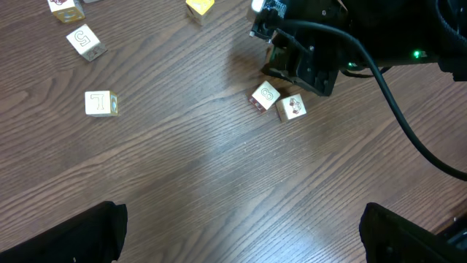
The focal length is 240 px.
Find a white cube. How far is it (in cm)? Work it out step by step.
Location: (290, 107)
Edges: (279, 112), (303, 103)
Size in pixels = √((303 - 279)² + (112 - 103)²) = 26 px
Physical size ≈ 3.6 cm
Distance = focal length · physical size / size in pixels = 240 · 3.6 / 26 = 33.2 cm
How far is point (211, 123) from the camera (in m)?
0.349
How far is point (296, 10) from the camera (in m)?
0.233
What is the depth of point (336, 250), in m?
0.364
